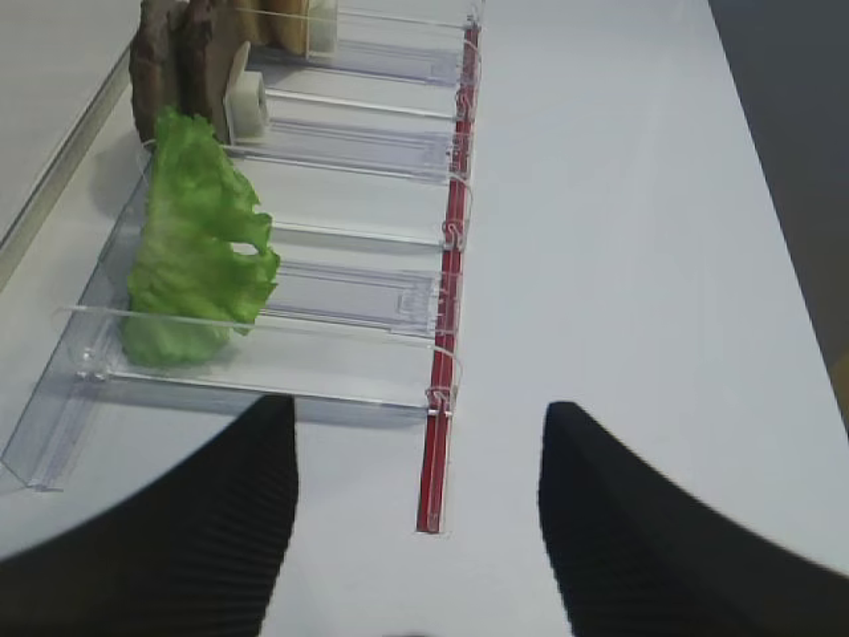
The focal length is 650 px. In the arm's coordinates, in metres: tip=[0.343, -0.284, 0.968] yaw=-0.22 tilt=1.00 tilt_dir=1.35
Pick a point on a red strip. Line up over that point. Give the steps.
Red strip: pixel (445, 384)
Where the gripper would land: (421, 610)
Error right in the picture: about 0.011 m
Error up in the picture: about 0.102 m
Picture right, in the arm's axes = (cos(yaw), sin(yaw)) = (cos(-0.22), sin(-0.22)) = (0.976, -0.218)
Picture up, in the arm's axes = (-sin(yaw), cos(yaw)) = (0.218, 0.976)
Move = error right * picture right + error up * picture up = 0.011 * (0.976, -0.218) + 0.102 * (0.218, 0.976) = (0.033, 0.097) m
New position = tip + move = (0.343, -0.284) + (0.033, 0.097) = (0.376, -0.187) m
Distance to move = sqrt(0.033^2 + 0.097^2) = 0.102 m
Lined up before the move (within 0.02 m)? 0.102 >= 0.02, so no
